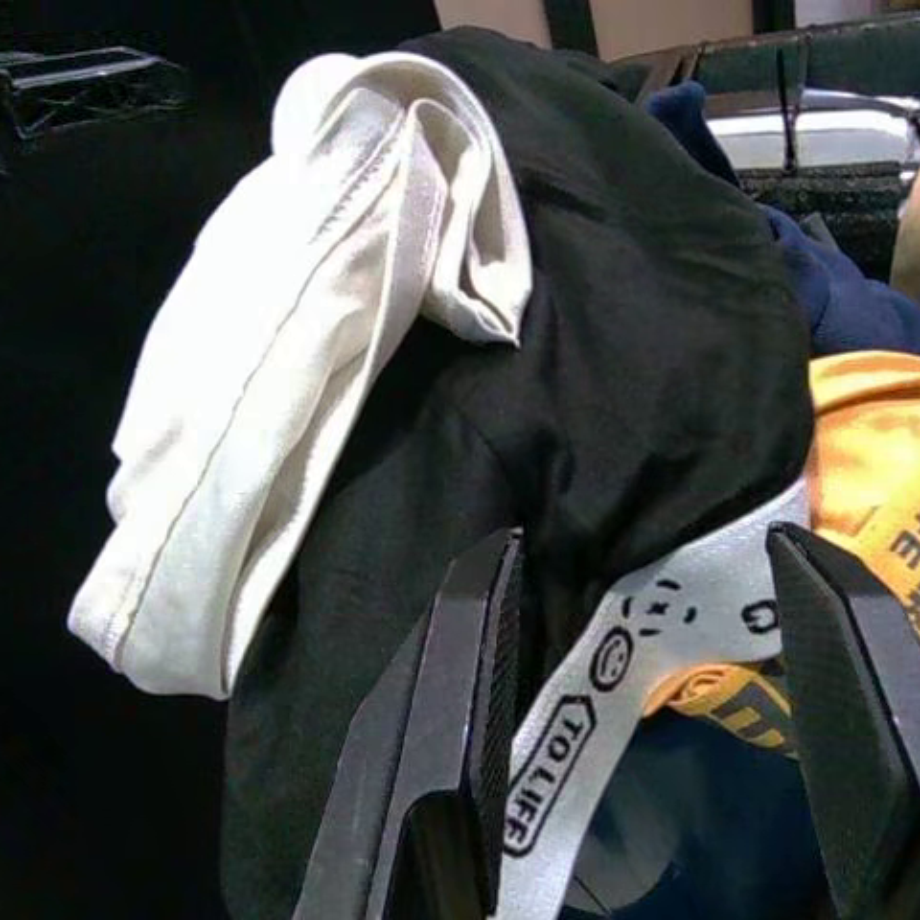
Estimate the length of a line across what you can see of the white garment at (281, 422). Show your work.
Real size ~ 15.7 cm
Endpoints: (133, 682), (470, 94)
Size in the image = sqrt((470 - 133)**2 + (682 - 94)**2) = 678 px
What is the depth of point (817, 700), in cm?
9.1
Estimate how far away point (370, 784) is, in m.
0.069
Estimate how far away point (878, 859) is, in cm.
7.3
